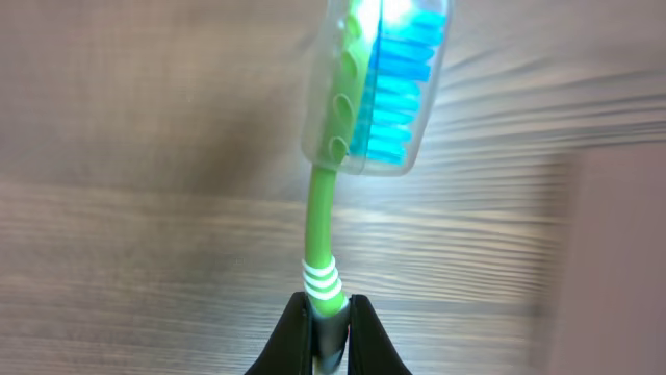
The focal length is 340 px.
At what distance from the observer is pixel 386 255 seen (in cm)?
25.5

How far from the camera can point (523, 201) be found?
25.9 centimetres

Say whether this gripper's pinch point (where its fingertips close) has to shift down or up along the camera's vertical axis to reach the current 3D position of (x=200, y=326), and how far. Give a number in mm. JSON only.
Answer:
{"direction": "down", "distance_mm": 69}

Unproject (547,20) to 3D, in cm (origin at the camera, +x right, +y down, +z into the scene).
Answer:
(15.7, -12.4, 24.6)

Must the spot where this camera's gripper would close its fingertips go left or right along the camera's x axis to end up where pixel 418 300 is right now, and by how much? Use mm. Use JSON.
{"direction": "right", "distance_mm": 66}

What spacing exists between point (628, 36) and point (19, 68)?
0.43m

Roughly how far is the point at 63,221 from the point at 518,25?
1.165 ft

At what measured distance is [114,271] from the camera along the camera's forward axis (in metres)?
0.24

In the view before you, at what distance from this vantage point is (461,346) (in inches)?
10.56

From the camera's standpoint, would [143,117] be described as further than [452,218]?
No

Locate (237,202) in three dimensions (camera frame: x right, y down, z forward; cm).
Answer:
(-6.9, 1.0, 24.3)

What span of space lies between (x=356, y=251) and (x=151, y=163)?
0.16 metres

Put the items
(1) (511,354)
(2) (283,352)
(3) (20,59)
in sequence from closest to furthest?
(2) (283,352) → (3) (20,59) → (1) (511,354)

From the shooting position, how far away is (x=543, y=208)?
0.855 ft

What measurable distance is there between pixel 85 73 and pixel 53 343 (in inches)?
7.66

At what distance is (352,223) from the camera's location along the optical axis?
9.87 inches

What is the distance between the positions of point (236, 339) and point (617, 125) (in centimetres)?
33.4

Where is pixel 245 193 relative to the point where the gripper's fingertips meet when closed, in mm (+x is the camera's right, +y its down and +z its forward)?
(-63, -30, 147)

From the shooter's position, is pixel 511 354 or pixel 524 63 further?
pixel 511 354

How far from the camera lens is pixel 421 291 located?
0.26 meters

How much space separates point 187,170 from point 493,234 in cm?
23.3

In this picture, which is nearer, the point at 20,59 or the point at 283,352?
the point at 283,352

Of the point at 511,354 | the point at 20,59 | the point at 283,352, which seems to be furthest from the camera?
the point at 511,354

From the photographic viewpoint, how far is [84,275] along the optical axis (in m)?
0.24

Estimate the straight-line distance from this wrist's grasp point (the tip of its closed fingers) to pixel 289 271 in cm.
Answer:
16.1

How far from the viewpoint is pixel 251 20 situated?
0.757 ft

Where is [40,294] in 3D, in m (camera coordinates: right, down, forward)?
(-0.211, 0.076, 0.239)
